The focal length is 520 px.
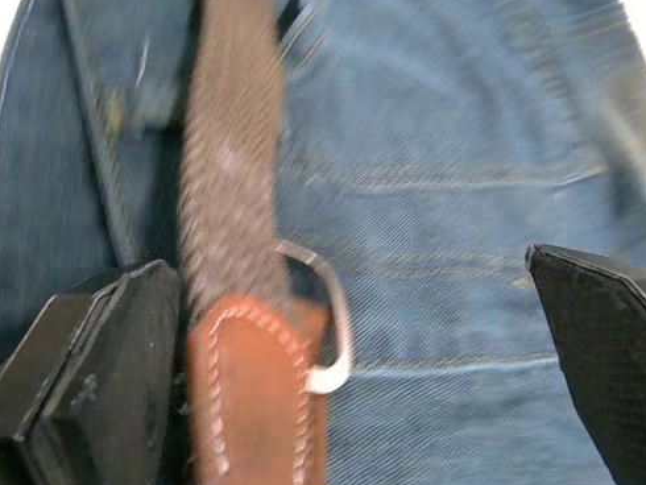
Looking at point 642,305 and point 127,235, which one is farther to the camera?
point 127,235

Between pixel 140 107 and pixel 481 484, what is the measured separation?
0.14 m

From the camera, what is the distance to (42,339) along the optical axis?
0.209 feet

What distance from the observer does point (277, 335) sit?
0.339 feet

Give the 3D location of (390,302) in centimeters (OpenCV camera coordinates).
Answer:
(2.0, 1.8, 15.2)

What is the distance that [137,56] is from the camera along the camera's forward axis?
0.460 ft

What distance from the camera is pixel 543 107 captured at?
255 mm

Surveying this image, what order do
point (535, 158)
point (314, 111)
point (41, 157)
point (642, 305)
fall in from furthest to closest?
1. point (535, 158)
2. point (314, 111)
3. point (41, 157)
4. point (642, 305)

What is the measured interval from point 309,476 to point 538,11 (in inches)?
10.60

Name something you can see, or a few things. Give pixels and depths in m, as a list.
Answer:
- buckle [321, 320]: 0.134 m

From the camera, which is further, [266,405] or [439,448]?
[439,448]

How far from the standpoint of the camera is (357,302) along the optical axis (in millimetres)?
145

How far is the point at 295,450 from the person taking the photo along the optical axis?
98 millimetres

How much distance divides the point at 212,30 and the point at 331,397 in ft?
0.36

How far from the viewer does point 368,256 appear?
155mm

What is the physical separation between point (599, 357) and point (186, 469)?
0.229 feet

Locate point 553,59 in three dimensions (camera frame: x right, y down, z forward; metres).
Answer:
(0.119, -0.094, 0.267)

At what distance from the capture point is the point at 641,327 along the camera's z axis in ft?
0.23
